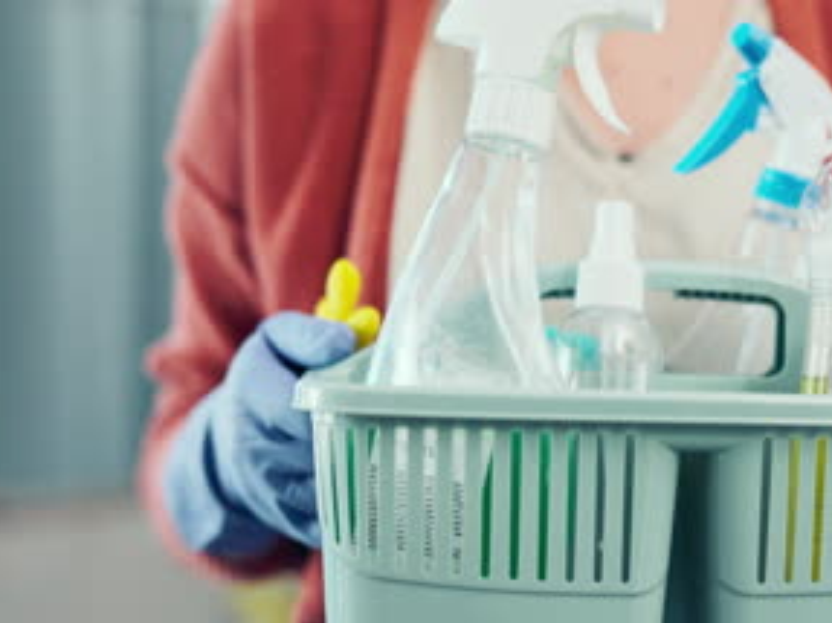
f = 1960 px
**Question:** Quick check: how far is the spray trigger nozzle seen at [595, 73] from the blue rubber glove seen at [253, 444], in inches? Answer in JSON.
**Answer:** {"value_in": 8.9}

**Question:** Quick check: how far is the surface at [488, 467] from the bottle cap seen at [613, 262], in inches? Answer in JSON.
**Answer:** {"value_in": 4.9}

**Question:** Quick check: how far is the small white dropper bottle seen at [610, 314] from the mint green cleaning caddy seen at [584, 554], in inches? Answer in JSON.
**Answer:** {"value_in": 4.8}

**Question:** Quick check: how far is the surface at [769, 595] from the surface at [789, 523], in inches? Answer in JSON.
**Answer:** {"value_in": 1.3}

